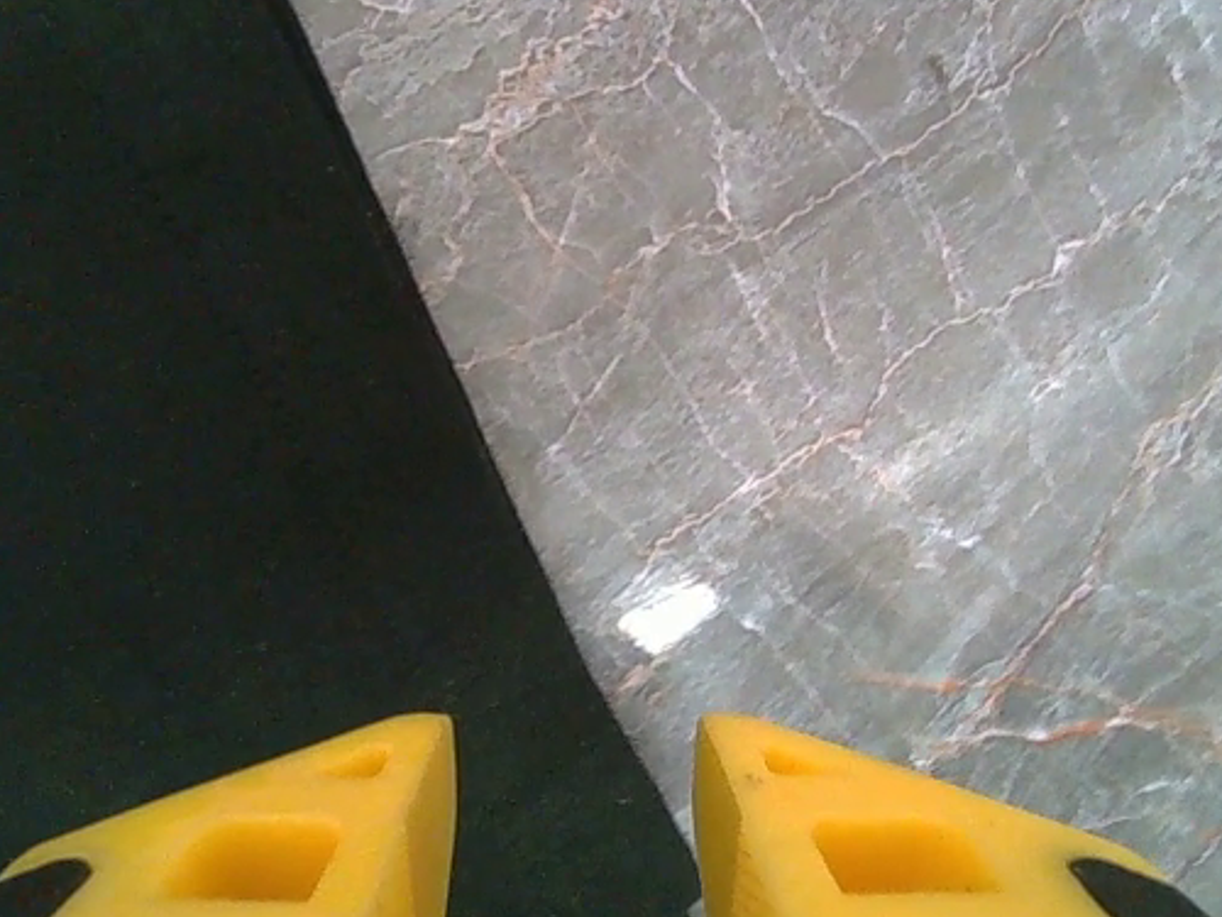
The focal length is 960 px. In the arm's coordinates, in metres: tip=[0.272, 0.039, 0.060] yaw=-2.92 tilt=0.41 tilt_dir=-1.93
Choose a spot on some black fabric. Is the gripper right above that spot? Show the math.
Black fabric: at (150, 507)
Going straight down, the gripper lands at: (505, 612)
Offset right in the picture ≈ -0.046 m
Offset up in the picture ≈ 0.019 m
Picture right, in the arm's axes = (cos(yaw), sin(yaw)) = (cos(-2.92), sin(-2.92)) = (-0.976, -0.220)
Picture up, in the arm's axes = (-sin(yaw), cos(yaw)) = (0.220, -0.976)
Move = offset right · picture right + offset up · picture up = -0.046 · (-0.976, -0.220) + 0.019 · (0.220, -0.976) = (0.049, -0.008) m
Goal = tip + move = (0.272, 0.039) + (0.049, -0.008) = (0.321, 0.031) m
Distance to move = √(0.049² + (-0.008)²) = 0.050 m
Lined up (within 0.02 m)? 0.050 ≥ 0.02, so no
